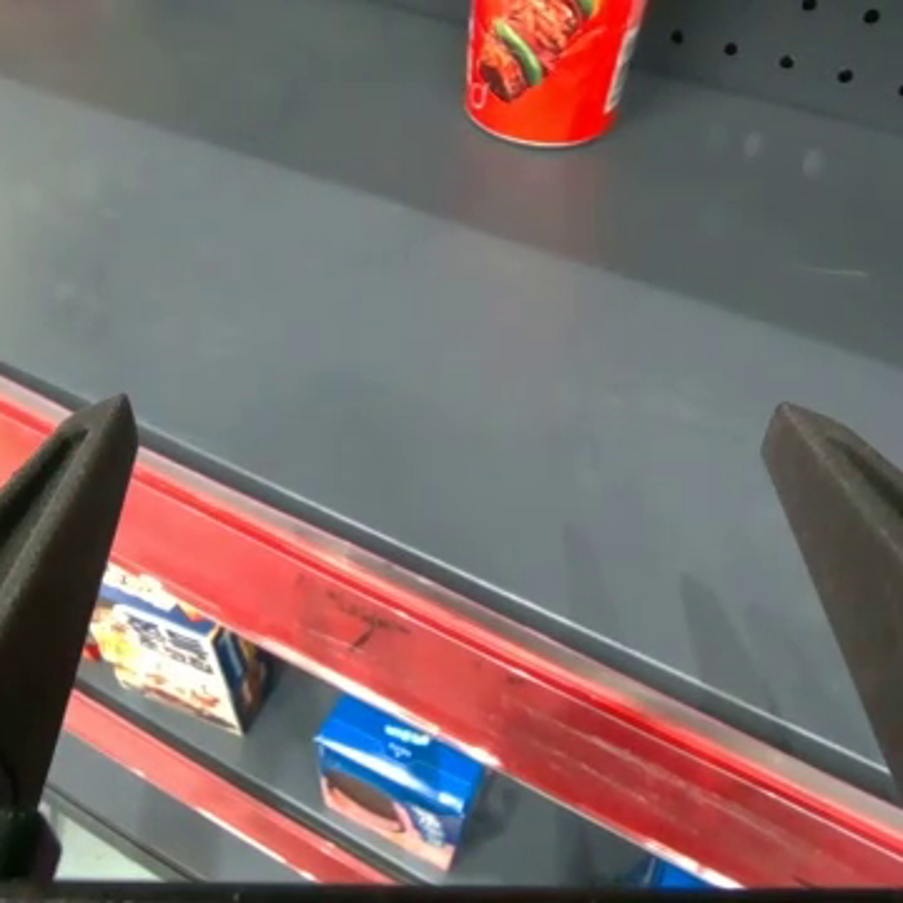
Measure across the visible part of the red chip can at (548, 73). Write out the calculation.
Physical size ≈ 6.6 cm
Endpoints: (467, 73), (623, 73)
Apparent size = 623 − 467 = 156 px
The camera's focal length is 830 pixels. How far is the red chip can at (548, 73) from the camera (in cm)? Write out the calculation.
Distance = focal length × physical size ÷ apparent size = 830 × 6.6 ÷ 156 = 35.1 cm
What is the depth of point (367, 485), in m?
0.248
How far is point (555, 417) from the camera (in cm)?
26.7
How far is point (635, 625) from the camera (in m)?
0.222
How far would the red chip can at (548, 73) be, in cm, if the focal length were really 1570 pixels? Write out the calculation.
Distance = focal length × physical size ÷ apparent size = 1570 × 6.6 ÷ 156 = 66.4 cm
